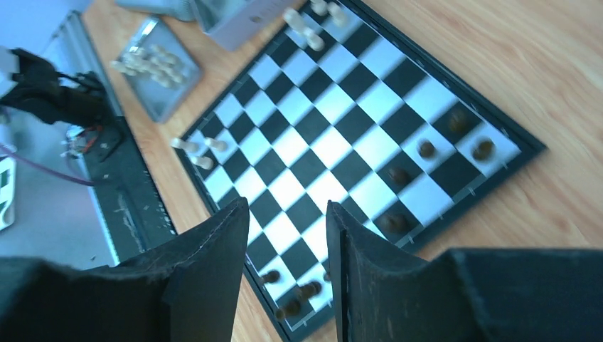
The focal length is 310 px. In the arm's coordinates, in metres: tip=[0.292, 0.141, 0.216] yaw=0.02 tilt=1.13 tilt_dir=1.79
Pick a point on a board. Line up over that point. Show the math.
Board: at (325, 115)
Going straight down, the gripper lands at: (363, 220)
Gap right in the image ≈ -0.038 m
Gap up in the image ≈ 0.120 m
Image right, in the arm's axes = (cos(yaw), sin(yaw)) = (cos(0.02), sin(0.02)) = (1.000, 0.020)
Image up, in the arm's axes = (-sin(yaw), cos(yaw)) = (-0.020, 1.000)
Move = gap right × image right + gap up × image up = -0.038 × (1.000, 0.020) + 0.120 × (-0.020, 1.000) = (-0.040, 0.119) m
Goal = tip + move = (0.292, 0.141) + (-0.040, 0.119) = (0.252, 0.260) m
Distance to move = √((-0.040)² + 0.119²) = 0.126 m
Lined up already (within 0.02 m)? 0.126 ≥ 0.02, so no
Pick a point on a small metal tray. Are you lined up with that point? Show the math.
Small metal tray: at (160, 99)
Going straight down, the gripper lands at: (363, 220)
Gap right in the image ≈ -0.333 m
Gap up in the image ≈ 0.207 m
Image right, in the arm's axes = (cos(yaw), sin(yaw)) = (cos(0.02), sin(0.02)) = (1.000, 0.020)
Image up, in the arm's axes = (-sin(yaw), cos(yaw)) = (-0.020, 1.000)
Move = gap right × image right + gap up × image up = -0.333 × (1.000, 0.020) + 0.207 × (-0.020, 1.000) = (-0.337, 0.200) m
Goal = tip + move = (0.292, 0.141) + (-0.337, 0.200) = (-0.045, 0.341) m
Distance to move = √((-0.337)² + 0.200²) = 0.392 m
Lined up (within 0.02 m)? 0.392 ≥ 0.02, so no
